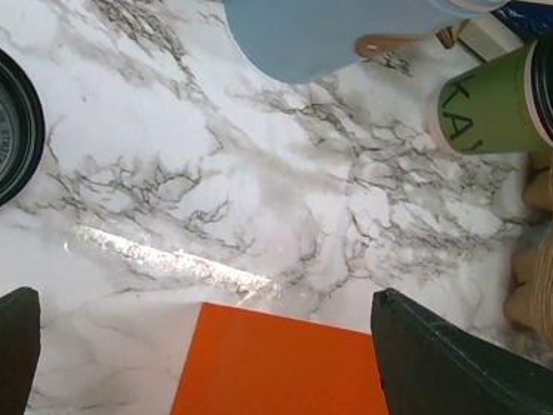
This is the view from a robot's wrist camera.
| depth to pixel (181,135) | 0.361 meters |
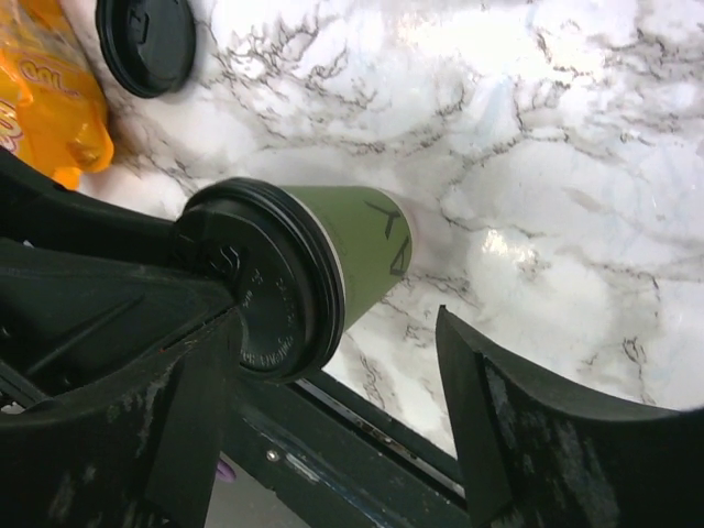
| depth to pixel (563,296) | 0.223 meters |
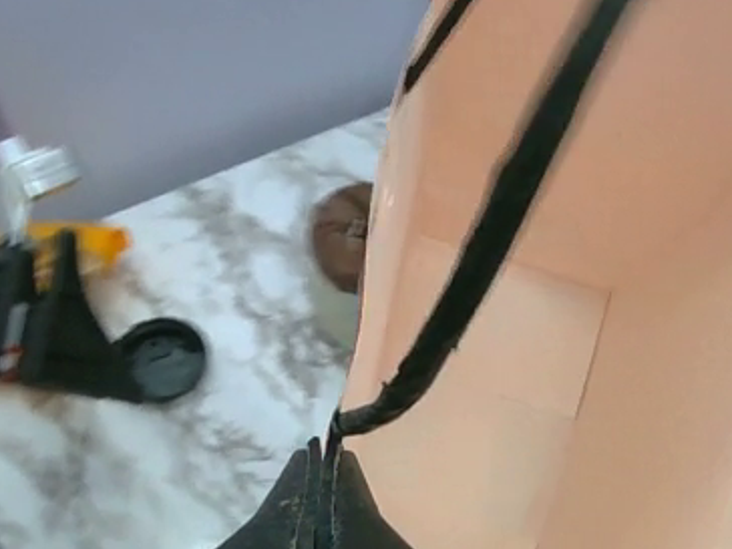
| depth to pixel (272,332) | 0.794 meters |
